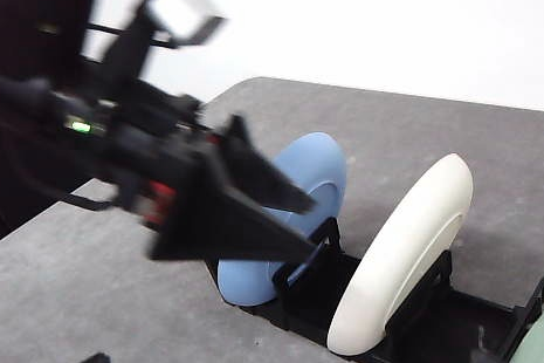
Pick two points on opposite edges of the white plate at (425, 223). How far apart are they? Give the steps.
True span ≈ 18.4 cm
Edge pixels: (332, 351), (467, 166)
Span in the image = √((467 − 332)² + (351 − 166)²) = 229 px
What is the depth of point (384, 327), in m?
0.444
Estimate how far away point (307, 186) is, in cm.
48.7
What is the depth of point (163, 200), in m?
0.291
